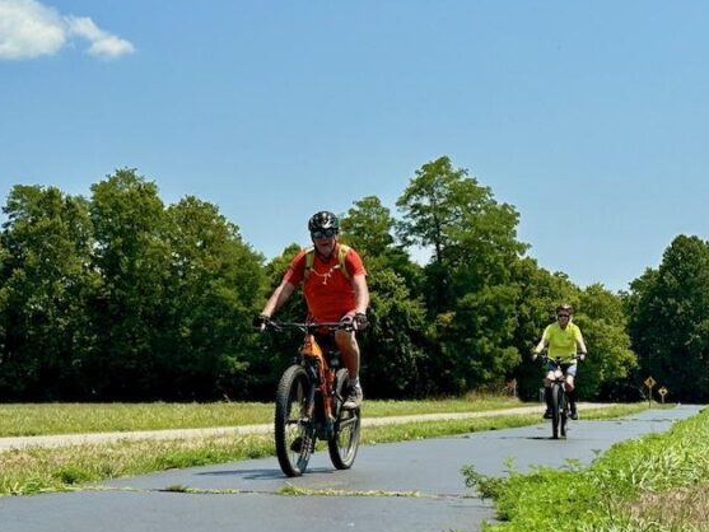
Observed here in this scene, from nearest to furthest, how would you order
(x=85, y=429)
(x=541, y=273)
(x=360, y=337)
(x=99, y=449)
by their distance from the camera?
1. (x=99, y=449)
2. (x=85, y=429)
3. (x=360, y=337)
4. (x=541, y=273)

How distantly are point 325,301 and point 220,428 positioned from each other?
879 cm

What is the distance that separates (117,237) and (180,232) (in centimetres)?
406

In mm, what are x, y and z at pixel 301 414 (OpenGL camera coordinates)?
(-422, -1172, -7862)

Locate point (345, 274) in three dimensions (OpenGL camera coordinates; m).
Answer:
(-0.07, -0.07, -8.14)

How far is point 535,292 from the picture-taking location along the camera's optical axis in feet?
250

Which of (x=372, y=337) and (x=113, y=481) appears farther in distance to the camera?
(x=372, y=337)

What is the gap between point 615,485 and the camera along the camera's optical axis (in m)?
6.08

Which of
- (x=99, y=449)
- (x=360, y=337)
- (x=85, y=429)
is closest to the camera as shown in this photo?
(x=99, y=449)

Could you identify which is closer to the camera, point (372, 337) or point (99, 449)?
point (99, 449)

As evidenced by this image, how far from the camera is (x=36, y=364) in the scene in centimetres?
5788

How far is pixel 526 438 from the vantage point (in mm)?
13503

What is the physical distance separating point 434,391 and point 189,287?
16.5m

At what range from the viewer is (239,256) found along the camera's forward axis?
6390 cm

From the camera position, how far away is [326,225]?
8.02 meters

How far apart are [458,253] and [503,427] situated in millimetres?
46971

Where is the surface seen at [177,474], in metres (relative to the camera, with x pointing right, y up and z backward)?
(-1.42, -1.67, -8.02)

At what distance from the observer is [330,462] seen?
910 cm

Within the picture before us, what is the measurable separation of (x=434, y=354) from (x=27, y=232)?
25.8 metres

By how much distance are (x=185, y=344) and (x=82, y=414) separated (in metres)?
37.9

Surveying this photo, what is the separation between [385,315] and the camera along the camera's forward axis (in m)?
57.3

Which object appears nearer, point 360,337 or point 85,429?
point 85,429

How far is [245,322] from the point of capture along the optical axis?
60.9m
